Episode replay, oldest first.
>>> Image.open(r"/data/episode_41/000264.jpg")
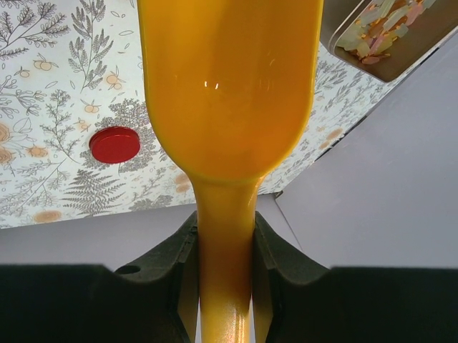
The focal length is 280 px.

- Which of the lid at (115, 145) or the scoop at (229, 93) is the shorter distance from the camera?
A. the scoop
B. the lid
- A
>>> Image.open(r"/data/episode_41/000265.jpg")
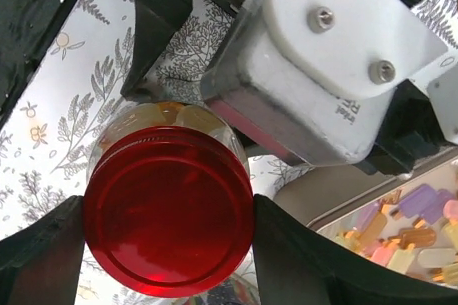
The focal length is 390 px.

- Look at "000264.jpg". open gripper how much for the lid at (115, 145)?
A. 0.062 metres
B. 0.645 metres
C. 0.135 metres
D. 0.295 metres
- A
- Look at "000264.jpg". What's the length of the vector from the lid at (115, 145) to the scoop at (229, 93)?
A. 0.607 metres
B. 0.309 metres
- B
